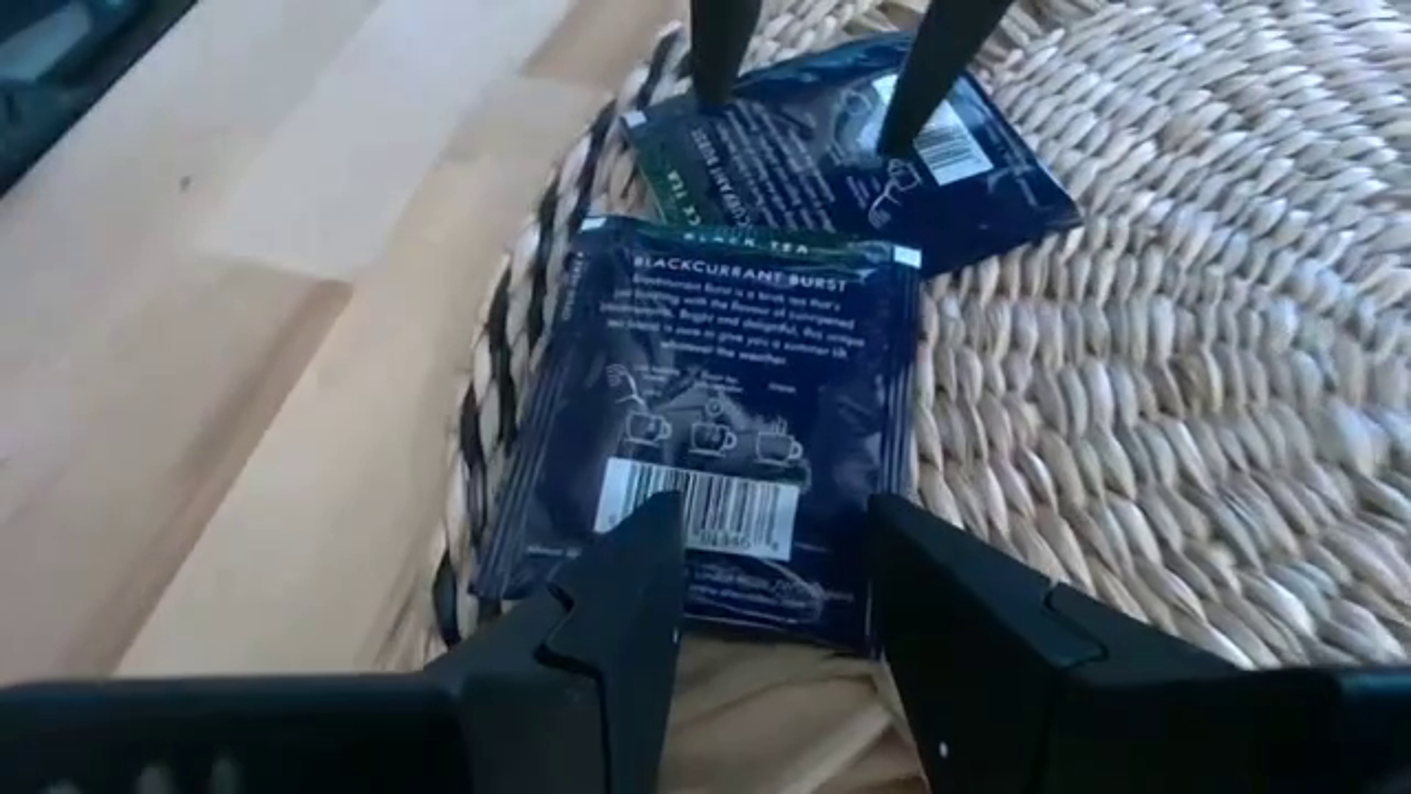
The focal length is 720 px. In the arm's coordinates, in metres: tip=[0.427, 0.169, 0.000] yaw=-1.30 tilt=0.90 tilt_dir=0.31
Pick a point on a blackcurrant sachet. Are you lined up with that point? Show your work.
Blackcurrant sachet: pixel (717, 376)
Where the gripper would land if lowered vertically: (787, 521)
Gap right in the image ≈ -0.010 m
Gap up in the image ≈ 0.024 m
Image right, in the arm's axes = (cos(yaw), sin(yaw)) = (cos(-1.30), sin(-1.30)) = (0.267, -0.964)
Image up, in the arm's axes = (-sin(yaw), cos(yaw)) = (0.964, 0.267)
Move = gap right × image right + gap up × image up = -0.010 × (0.267, -0.964) + 0.024 × (0.964, 0.267) = (0.020, 0.016) m
Goal = tip + move = (0.427, 0.169) + (0.020, 0.016) = (0.447, 0.185) m
Distance to move = √(0.020² + 0.016²) = 0.026 m
Lined up (within 0.02 m)? 0.026 ≥ 0.02, so no
